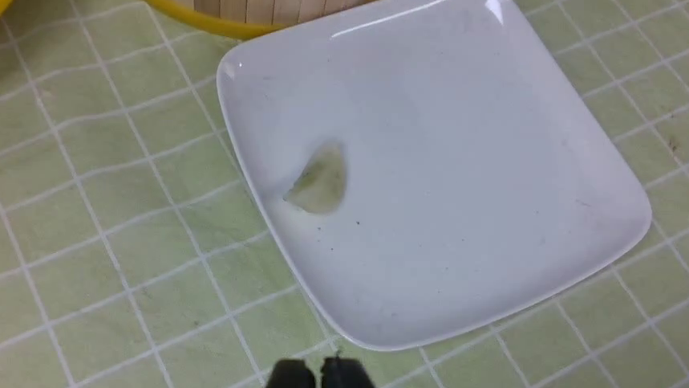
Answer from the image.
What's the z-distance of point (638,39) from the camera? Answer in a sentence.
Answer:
The camera is 57.6 centimetres from point (638,39).
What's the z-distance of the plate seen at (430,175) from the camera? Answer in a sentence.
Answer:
The camera is 48.7 centimetres from the plate seen at (430,175).
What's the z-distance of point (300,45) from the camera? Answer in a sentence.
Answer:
The camera is 50.5 centimetres from point (300,45).
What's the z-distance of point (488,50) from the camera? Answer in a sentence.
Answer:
The camera is 54.0 centimetres from point (488,50).
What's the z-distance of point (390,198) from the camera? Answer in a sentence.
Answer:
The camera is 47.4 centimetres from point (390,198).
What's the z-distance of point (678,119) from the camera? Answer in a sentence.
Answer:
The camera is 54.7 centimetres from point (678,119).
